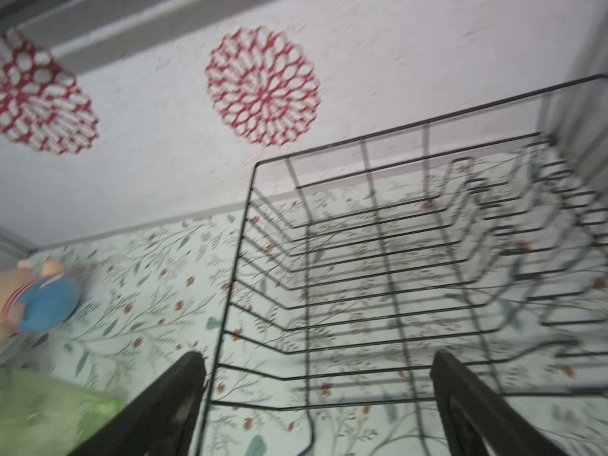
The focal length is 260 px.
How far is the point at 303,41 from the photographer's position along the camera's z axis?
0.339 metres

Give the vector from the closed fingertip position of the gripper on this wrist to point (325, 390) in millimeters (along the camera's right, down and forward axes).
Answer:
(20, 124, 196)

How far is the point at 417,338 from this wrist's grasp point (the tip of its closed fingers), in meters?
0.242

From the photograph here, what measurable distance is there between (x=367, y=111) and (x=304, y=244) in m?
0.228

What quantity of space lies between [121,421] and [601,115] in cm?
59.0

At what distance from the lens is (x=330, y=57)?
13.84 inches

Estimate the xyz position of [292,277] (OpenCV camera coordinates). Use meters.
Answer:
(-0.015, 0.070, 0.388)

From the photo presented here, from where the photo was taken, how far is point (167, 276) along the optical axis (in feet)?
1.560

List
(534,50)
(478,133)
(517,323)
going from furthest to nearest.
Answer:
(478,133) → (534,50) → (517,323)

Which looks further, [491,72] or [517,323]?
[491,72]

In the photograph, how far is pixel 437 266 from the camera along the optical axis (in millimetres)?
326

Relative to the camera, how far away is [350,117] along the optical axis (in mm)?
418

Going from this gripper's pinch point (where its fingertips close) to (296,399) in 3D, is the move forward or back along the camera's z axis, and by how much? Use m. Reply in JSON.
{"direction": "forward", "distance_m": 0.200}

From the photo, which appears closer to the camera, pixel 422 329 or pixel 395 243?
pixel 422 329

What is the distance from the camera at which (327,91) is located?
38.7 centimetres

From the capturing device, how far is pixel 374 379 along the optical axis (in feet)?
0.921

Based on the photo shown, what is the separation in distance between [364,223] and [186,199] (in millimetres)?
391

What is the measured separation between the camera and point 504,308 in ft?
0.904

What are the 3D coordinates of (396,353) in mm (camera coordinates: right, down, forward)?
(106, 133, 287)

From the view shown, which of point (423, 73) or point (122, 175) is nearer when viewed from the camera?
point (423, 73)

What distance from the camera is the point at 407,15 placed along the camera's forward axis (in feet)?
1.013

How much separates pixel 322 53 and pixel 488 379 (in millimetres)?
415

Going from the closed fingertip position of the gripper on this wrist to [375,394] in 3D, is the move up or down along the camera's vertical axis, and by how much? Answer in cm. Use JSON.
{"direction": "down", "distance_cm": 11.9}

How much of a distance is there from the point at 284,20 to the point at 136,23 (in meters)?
0.190

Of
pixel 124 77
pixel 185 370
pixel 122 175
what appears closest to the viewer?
pixel 185 370

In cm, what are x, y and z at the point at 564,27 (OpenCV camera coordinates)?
(34.0, -24.5, 30.6)

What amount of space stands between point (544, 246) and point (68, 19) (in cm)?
65.3
